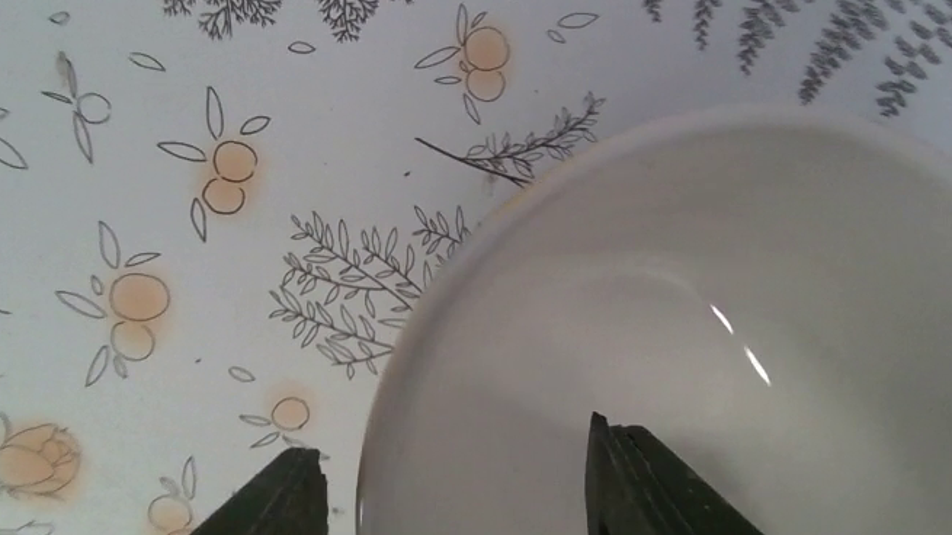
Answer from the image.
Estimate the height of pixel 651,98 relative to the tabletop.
0.0 inches
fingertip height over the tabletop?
2.1 inches
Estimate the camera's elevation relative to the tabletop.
5.6 inches
